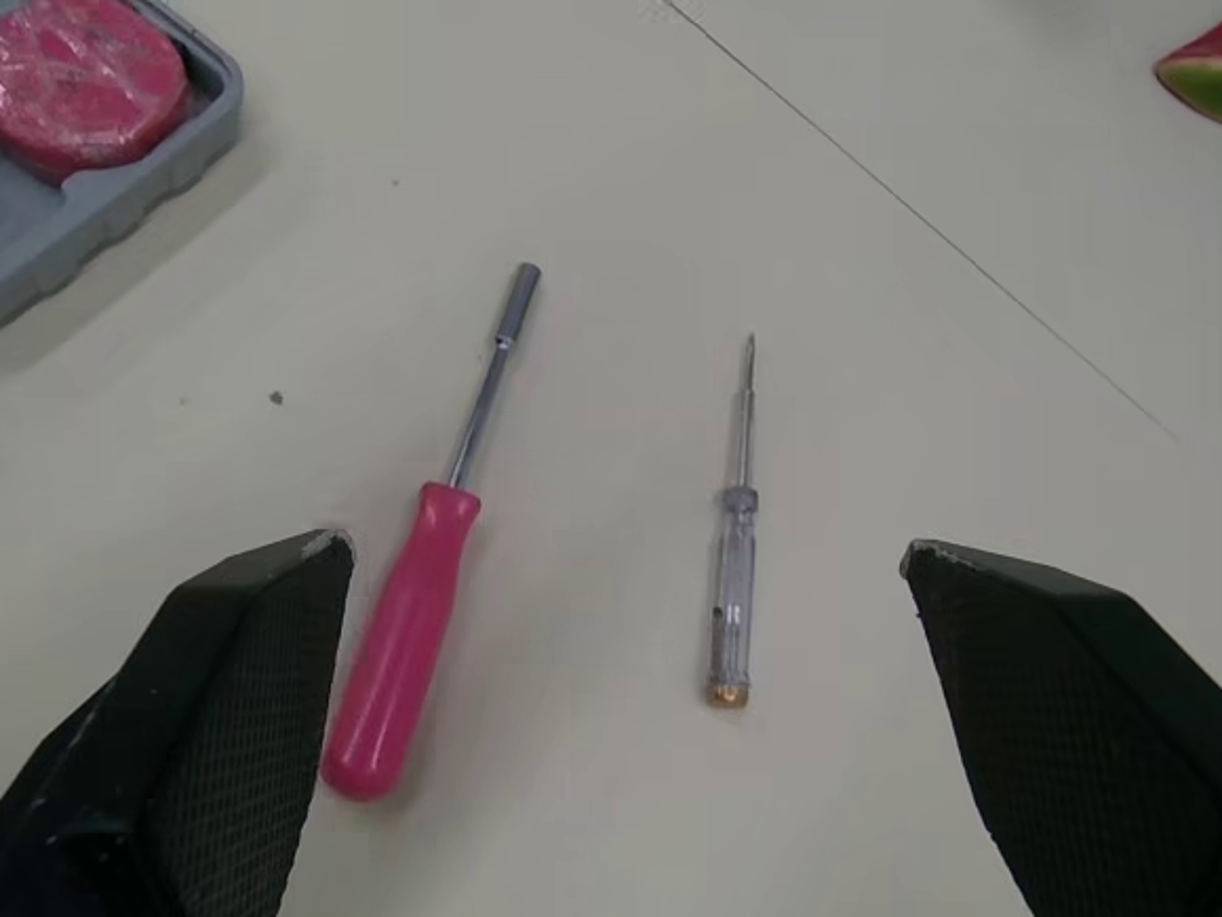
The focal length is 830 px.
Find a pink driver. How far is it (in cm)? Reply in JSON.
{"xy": [401, 644], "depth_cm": 20.9}
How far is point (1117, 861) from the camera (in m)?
0.065
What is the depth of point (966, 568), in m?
0.089
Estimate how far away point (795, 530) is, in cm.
26.7
